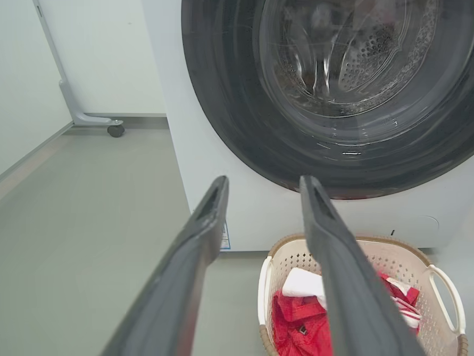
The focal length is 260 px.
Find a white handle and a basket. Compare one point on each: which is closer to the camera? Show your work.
White handle: pixel (435, 271), depth ~ 43.4 cm
Basket: pixel (393, 256), depth ~ 48.9 cm
Depths: 43.4 < 48.9
Answer: white handle
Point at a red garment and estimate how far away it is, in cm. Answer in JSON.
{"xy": [298, 312], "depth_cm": 46.8}
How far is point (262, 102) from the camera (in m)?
0.404
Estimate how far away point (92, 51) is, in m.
0.980
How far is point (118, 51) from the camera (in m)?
0.982
